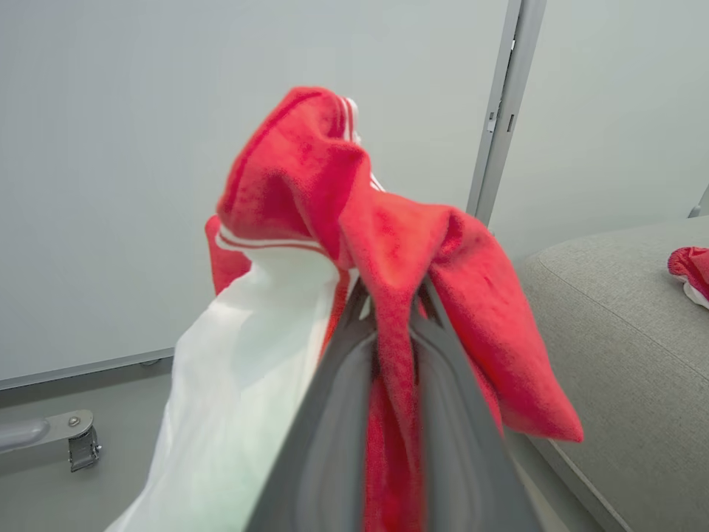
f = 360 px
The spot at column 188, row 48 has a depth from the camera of 458 mm.
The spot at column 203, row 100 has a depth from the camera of 496 mm.
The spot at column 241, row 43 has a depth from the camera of 475 mm.
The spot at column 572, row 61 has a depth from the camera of 671 mm.
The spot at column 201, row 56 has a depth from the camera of 468 mm.
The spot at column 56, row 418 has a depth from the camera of 552 mm.
